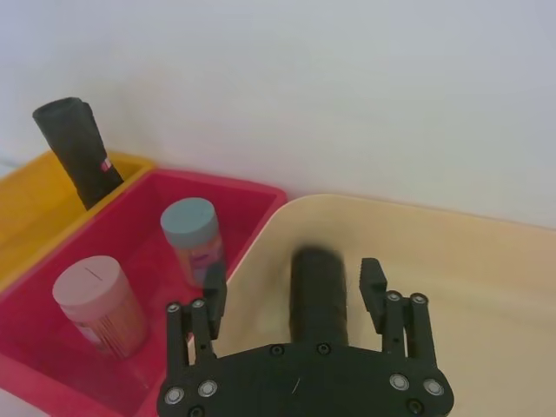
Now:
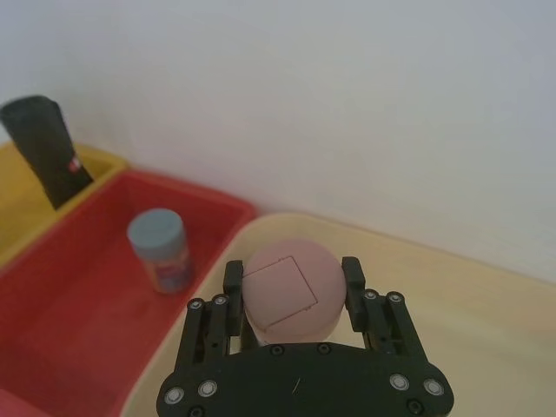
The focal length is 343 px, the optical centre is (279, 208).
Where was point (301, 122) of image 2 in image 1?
[329, 93]
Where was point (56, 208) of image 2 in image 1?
[88, 208]
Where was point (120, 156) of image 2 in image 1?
[148, 159]
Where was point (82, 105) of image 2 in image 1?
[110, 110]
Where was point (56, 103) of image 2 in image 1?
[86, 104]
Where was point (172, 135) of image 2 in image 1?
[198, 129]
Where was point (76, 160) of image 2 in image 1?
[106, 160]
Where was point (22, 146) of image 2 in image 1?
[55, 146]
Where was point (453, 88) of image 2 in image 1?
[492, 27]
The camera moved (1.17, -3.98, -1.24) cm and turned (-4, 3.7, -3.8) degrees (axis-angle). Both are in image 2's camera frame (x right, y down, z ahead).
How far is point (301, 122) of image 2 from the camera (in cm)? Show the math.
Match in image 1: (329, 93)
Lens distortion: small
Without the rotation = (329, 93) rotated by (4, -3.7, 3.8) degrees = (316, 70)
Shift in y = 70 - 122 = -52 px
Pixels from centre = 70 - 208 = -138 px
Depth = (focal length * move down - pixels from centre * move ahead) / shift = (343 * (-3.98) - (-138) * (-1.24)) / (-52) = (-1365.14 - 171.12) / (-52) = -1536.26 / (-52) = 29.5 cm
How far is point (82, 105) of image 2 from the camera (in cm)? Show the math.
Match in image 1: (110, 110)
Lens distortion: small
Without the rotation = (110, 110) rotated by (4, -3.7, 3.8) degrees = (85, 67)
Shift in y = 67 - 105 = -38 px
Pixels from centre = 67 - 208 = -141 px
Depth = (focal length * move down - pixels from centre * move ahead) / shift = (343 * (-3.98) - (-141) * (-1.24)) / (-38) = (-1365.14 - 174.84) / (-38) = -1539.98 / (-38) = 40.5 cm
